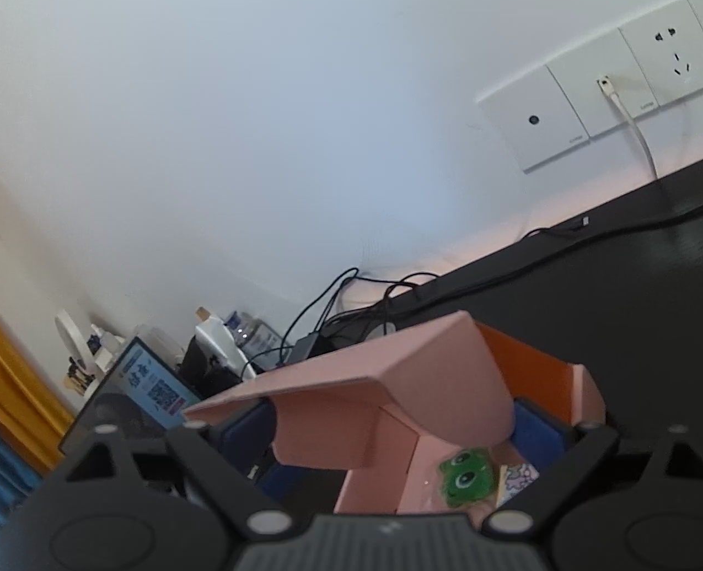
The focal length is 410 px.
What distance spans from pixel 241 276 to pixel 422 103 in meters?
0.441

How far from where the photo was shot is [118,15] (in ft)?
1.367

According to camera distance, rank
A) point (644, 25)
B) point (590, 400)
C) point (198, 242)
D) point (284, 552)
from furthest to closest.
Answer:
point (198, 242) > point (644, 25) > point (590, 400) > point (284, 552)

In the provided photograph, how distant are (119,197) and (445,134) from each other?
608mm

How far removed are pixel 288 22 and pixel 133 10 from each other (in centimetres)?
25.2

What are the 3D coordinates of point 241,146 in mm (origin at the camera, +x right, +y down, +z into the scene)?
(-150, -187, 516)

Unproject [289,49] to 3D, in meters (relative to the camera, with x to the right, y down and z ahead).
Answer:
(-0.074, -0.264, 0.400)

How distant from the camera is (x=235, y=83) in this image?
1.482 feet

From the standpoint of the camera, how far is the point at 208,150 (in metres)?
0.538

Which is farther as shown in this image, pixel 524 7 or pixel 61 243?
pixel 61 243

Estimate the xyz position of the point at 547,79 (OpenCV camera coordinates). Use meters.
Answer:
(0.182, -0.201, 0.323)

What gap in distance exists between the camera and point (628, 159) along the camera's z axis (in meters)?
0.339

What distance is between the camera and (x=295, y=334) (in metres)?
0.758

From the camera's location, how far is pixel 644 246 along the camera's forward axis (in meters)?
0.288

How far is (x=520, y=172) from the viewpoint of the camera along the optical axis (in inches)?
15.95

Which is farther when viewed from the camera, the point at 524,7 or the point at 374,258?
the point at 374,258

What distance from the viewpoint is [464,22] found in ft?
1.053

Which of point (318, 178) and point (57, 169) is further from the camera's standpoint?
point (57, 169)

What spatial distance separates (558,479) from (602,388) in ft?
0.736

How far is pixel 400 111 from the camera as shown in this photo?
0.411 m

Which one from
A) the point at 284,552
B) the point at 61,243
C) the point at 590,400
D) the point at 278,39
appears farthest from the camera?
the point at 61,243

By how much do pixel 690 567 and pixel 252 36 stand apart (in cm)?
52.0

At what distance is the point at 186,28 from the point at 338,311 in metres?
0.487
